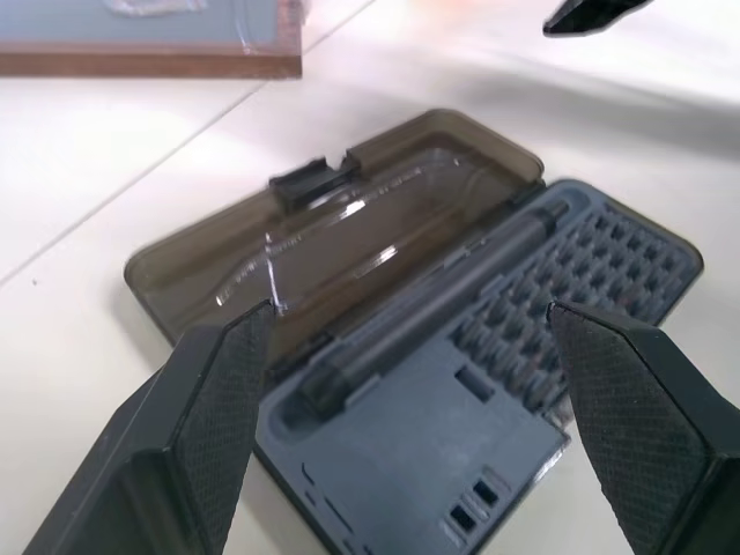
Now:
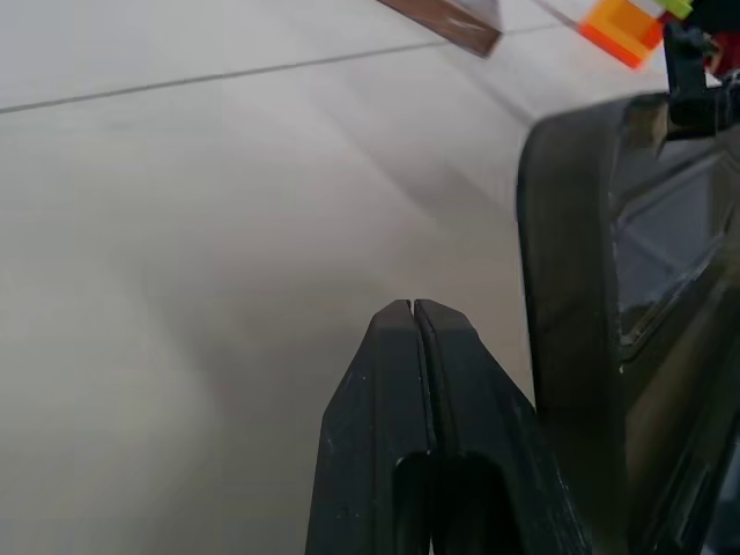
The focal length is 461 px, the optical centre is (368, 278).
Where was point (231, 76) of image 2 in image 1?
[104, 209]
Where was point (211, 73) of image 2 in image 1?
[90, 214]
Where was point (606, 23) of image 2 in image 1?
out of view
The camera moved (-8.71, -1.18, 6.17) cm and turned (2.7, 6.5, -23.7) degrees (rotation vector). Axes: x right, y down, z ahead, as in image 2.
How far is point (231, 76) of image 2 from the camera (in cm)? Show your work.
Same point in image 1: (104, 209)
Lens distortion: small
Corrected for the turn = (104, 209) rotated by (-2.7, -6.5, 23.7) degrees = (85, 110)
Parallax in x = 85 − 231 = -146 px
Pixels from centre = 85 − 368 = -283 px
Depth = (focal length × move right − pixels from centre × move ahead) / parallax = (461 × (-8.71) − (-283) × 6.17) / (-146) = (-4015.31 − (-1746.11)) / (-146) = -2269.2 / (-146) = 15.5 cm
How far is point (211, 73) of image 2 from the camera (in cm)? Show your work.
Same point in image 1: (90, 214)
Lens distortion: small
Corrected for the turn = (90, 214) rotated by (-2.7, -6.5, 23.7) degrees = (68, 108)
Parallax in x = 68 − 211 = -143 px
Pixels from centre = 68 − 368 = -300 px
Depth = (focal length × move right − pixels from centre × move ahead) / parallax = (461 × (-8.71) − (-300) × 6.17) / (-143) = (-4015.31 − (-1851)) / (-143) = -2164.31 / (-143) = 15.1 cm
